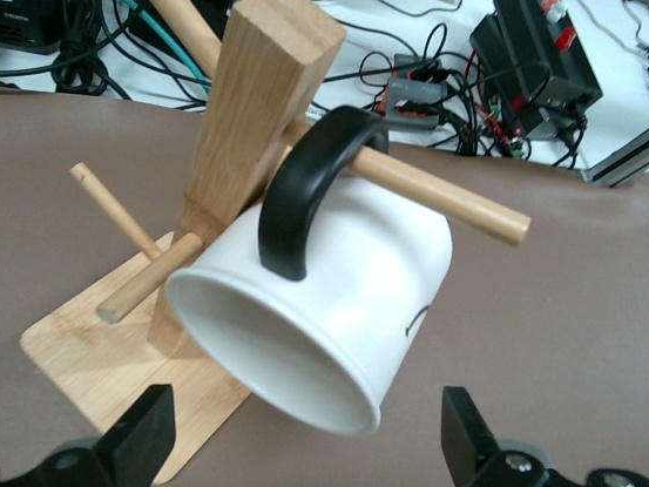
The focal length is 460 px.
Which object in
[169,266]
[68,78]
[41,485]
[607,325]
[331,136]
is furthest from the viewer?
[607,325]

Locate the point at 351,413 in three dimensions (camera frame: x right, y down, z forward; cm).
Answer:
(1.0, 6.6, 17.6)

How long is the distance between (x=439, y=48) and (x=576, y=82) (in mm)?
223

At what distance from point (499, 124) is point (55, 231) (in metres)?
0.66

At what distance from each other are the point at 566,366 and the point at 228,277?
560mm

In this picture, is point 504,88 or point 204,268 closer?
point 204,268

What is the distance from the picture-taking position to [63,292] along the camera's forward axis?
39.0cm

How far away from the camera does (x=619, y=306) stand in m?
0.66

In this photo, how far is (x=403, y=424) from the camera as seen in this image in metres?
0.45

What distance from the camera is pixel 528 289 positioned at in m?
0.60

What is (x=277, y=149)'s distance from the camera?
158 millimetres

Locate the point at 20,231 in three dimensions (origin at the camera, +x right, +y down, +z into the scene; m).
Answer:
(-0.264, -0.010, 0.398)

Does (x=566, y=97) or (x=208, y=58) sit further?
(x=566, y=97)

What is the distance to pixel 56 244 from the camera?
1.330 feet

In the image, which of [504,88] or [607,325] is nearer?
[607,325]

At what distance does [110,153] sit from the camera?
18.29 inches

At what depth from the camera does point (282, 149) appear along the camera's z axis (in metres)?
0.16

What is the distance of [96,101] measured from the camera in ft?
1.57

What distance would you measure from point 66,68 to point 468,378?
54.8 cm

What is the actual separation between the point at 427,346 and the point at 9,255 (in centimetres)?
41.1

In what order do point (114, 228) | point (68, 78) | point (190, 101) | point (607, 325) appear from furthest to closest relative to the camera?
point (607, 325)
point (190, 101)
point (68, 78)
point (114, 228)

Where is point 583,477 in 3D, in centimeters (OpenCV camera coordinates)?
(29.3, 26.4, 50.3)

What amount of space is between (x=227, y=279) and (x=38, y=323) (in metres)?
0.30
